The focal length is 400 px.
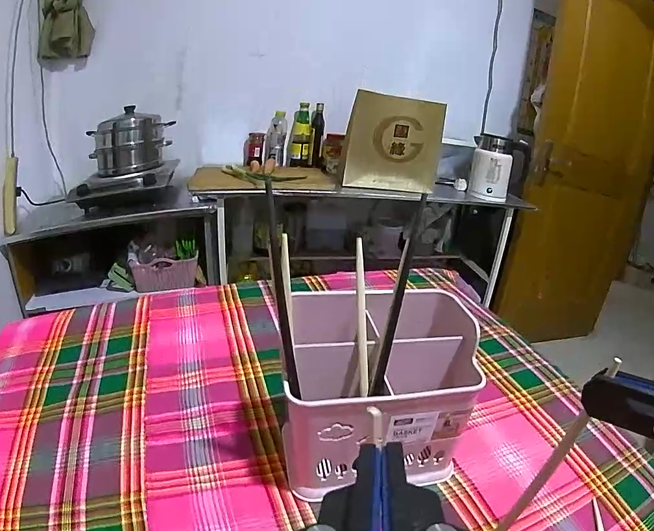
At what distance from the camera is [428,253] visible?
1696mm

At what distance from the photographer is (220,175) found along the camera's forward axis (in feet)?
4.132

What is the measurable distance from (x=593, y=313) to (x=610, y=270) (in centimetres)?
27.4

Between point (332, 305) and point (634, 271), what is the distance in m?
3.725

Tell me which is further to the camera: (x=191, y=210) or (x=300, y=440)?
(x=191, y=210)

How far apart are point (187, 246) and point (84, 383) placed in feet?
2.733

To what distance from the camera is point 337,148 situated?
152.5 cm

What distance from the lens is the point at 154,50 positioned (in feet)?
4.197

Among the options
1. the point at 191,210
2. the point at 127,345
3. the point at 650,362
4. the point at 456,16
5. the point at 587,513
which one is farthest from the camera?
the point at 650,362

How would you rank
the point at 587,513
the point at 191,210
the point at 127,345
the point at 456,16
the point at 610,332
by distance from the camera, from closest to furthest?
the point at 587,513 → the point at 127,345 → the point at 191,210 → the point at 456,16 → the point at 610,332

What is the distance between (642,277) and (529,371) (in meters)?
3.587

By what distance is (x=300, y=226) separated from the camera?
1567mm

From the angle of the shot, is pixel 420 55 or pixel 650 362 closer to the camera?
pixel 420 55

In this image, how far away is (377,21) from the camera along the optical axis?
141.3 cm

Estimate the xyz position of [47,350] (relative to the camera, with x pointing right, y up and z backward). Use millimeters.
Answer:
(-389, -90, -444)

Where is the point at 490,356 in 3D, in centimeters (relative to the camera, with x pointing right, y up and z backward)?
(21.5, -11.5, -48.3)

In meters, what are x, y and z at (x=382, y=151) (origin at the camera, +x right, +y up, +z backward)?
(0.161, 0.357, -1.196)

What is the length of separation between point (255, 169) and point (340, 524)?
128.6cm

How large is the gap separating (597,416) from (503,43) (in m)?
1.904

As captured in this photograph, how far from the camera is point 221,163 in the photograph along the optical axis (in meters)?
1.528

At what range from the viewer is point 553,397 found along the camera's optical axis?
40.4cm

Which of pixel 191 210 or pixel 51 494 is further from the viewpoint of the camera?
pixel 191 210

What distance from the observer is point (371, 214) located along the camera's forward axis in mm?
1638
